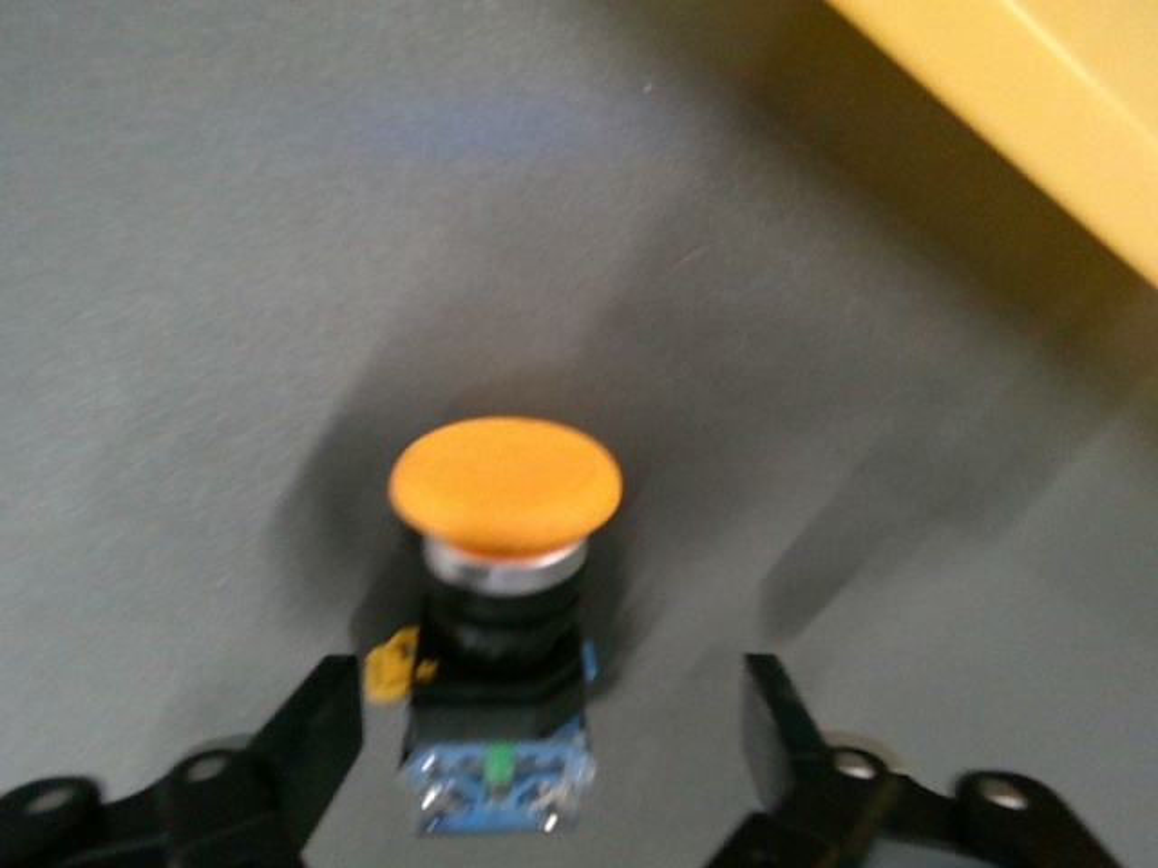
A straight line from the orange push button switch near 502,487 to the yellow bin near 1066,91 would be 10.1 centimeters long.
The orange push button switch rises 3.0 centimeters from the table.
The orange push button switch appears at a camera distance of 11.7 centimeters.
